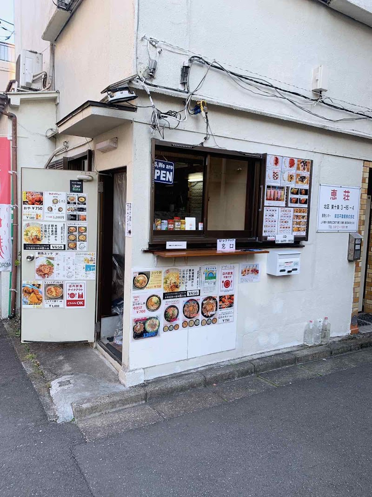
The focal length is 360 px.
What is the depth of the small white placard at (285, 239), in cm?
540.2
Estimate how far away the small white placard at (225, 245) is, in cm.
479.7
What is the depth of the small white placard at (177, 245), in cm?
443.4
